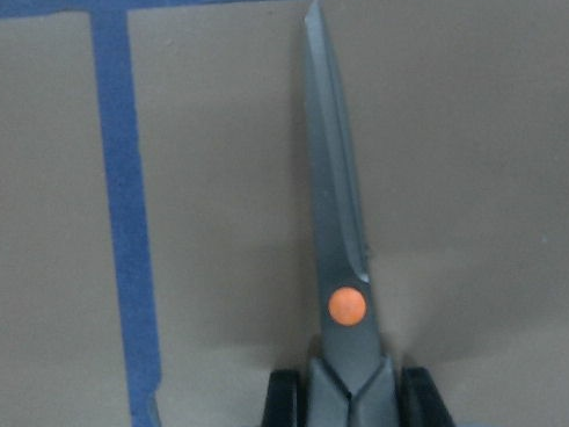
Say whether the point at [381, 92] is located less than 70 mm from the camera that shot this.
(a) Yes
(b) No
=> b
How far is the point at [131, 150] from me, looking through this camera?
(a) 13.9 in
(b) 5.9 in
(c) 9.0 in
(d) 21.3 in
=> b
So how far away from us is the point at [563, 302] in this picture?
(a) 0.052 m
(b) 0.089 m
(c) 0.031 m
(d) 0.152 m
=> d
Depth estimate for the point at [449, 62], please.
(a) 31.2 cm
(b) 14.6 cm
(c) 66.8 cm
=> b
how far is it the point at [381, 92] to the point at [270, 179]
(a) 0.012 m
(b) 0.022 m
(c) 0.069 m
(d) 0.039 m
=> d
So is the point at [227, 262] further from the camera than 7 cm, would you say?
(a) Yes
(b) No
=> a
